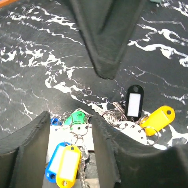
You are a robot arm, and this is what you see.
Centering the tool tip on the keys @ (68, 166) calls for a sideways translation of 0.3 cm to the left.
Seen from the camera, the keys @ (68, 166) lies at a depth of 19.4 cm.
